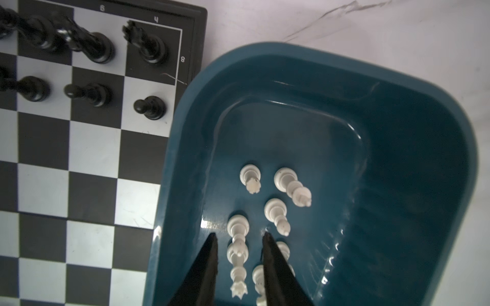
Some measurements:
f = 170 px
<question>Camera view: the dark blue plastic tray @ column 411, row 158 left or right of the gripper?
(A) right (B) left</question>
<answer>(A)</answer>
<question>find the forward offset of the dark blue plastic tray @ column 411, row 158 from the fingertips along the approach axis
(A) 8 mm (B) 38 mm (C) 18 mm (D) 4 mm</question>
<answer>(B)</answer>
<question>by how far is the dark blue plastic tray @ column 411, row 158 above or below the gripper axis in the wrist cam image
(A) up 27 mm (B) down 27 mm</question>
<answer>(A)</answer>
